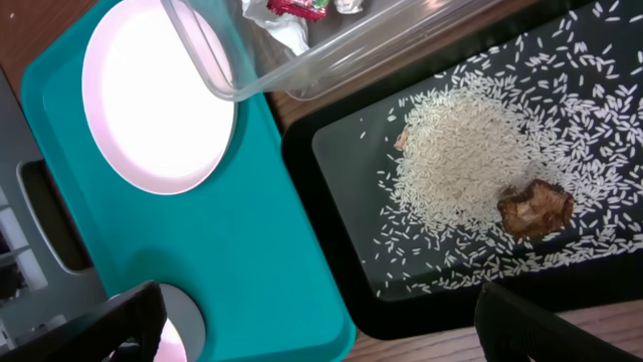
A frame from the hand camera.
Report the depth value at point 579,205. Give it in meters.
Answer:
0.227
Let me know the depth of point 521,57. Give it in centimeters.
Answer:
22.2
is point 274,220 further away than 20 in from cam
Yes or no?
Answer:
No
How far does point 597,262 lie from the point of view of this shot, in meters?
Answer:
0.231
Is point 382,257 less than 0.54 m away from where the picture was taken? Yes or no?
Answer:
Yes
